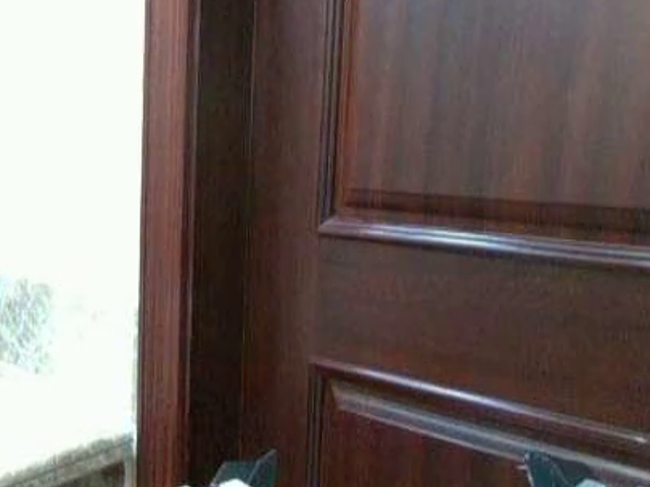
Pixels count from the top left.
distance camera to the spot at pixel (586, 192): 504 millimetres
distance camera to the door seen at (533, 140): 533 millimetres
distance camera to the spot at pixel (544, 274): 524 millimetres
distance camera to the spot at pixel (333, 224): 662 millimetres
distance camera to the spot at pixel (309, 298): 680 millimetres
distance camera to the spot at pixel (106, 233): 742 millimetres
